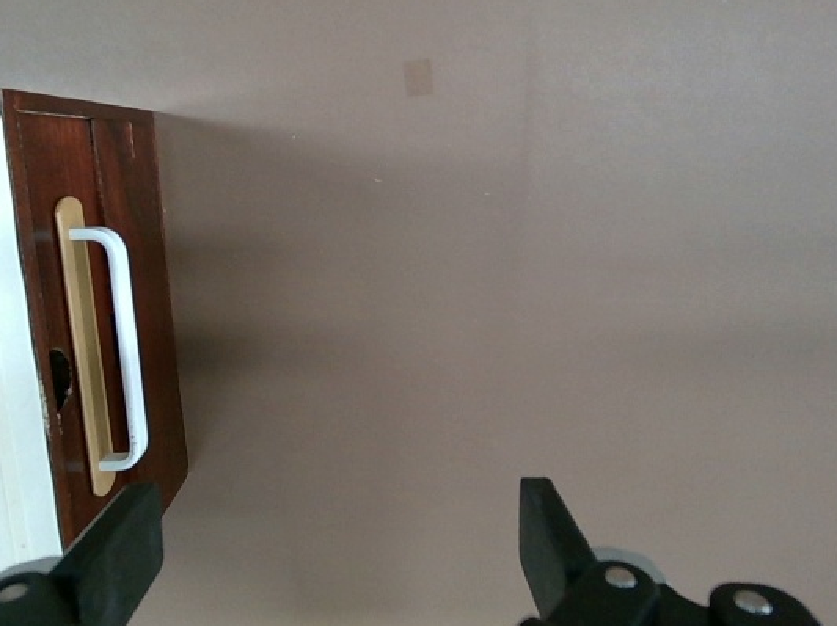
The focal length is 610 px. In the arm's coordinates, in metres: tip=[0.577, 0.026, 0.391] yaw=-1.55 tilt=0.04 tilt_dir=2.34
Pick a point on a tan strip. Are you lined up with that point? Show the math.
Tan strip: pixel (79, 344)
Spot straight below the gripper: (378, 240)
Gap right in the picture ≈ -0.190 m
Gap up in the picture ≈ -0.040 m
Picture right, in the arm's axes = (cos(yaw), sin(yaw)) = (cos(-1.55), sin(-1.55)) = (0.021, -1.000)
Picture up, in the arm's axes = (-sin(yaw), cos(yaw)) = (1.000, 0.021)
Move = gap right · picture right + gap up · picture up = -0.190 · (0.021, -1.000) + (-0.040) · (1.000, 0.021) = (-0.044, 0.189) m
Goal = tip + move = (0.577, 0.026) + (-0.044, 0.189) = (0.533, 0.215) m
Distance to move = √((-0.044)² + 0.189²) = 0.194 m
Lined up (within 0.02 m)? 0.194 ≥ 0.02, so no
